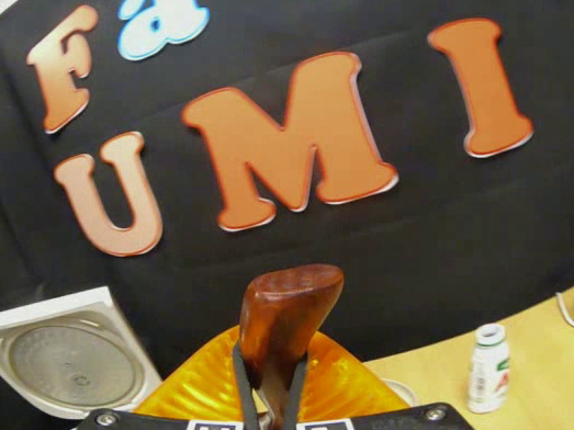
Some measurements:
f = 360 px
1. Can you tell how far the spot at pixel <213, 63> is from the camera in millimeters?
Close to 646 millimetres.
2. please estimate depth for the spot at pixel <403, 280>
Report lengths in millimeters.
701 millimetres, roughly.
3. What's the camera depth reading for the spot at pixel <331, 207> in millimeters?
Its depth is about 686 millimetres.
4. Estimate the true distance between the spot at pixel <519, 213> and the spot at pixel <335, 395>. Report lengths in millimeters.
About 715 millimetres, straight-line.
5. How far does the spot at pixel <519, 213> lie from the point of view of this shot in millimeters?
It's 624 millimetres away.
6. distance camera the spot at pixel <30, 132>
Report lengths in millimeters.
It's about 784 millimetres away.
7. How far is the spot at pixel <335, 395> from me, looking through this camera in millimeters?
Maybe 93 millimetres.
